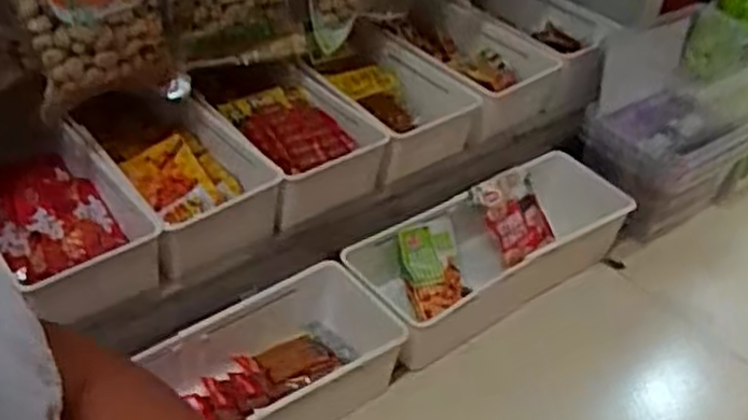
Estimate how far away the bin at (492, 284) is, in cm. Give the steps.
Edge pixels: (403, 347), (636, 205)
Real size ≈ 34.3 cm
Size in the image = √((636 − 403)² + (347 − 205)²) = 273 px
Focal length ≈ 810 px
Distance from the camera = focal length × real size ÷ size in the image = 810 × 34.3 ÷ 273 = 101.8 cm
